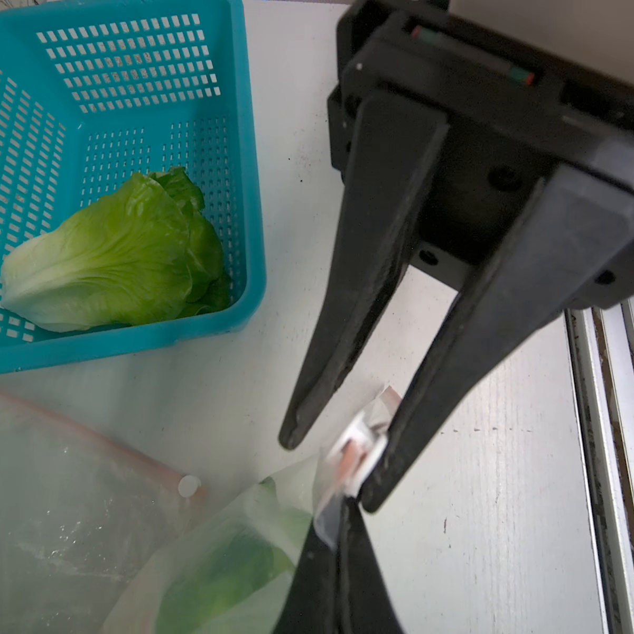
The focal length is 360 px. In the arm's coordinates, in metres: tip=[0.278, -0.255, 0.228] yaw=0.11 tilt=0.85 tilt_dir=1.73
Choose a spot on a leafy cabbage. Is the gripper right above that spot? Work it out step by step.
Leafy cabbage: pixel (129, 265)
Going straight down, the gripper lands at: (353, 480)
Error right in the picture ≈ -0.169 m
Error up in the picture ≈ 0.145 m
Picture right, in the arm's axes = (cos(yaw), sin(yaw)) = (cos(0.11), sin(0.11)) = (0.994, 0.110)
Picture up, in the arm's axes = (-sin(yaw), cos(yaw)) = (-0.110, 0.994)
Move = error right × picture right + error up × picture up = -0.169 × (0.994, 0.110) + 0.145 × (-0.110, 0.994) = (-0.184, 0.126) m
New position = tip + move = (0.278, -0.255) + (-0.184, 0.126) = (0.094, -0.129) m
Distance to move = √((-0.184)² + 0.126²) = 0.223 m
Lined up (within 0.02 m)? 0.223 ≥ 0.02, so no
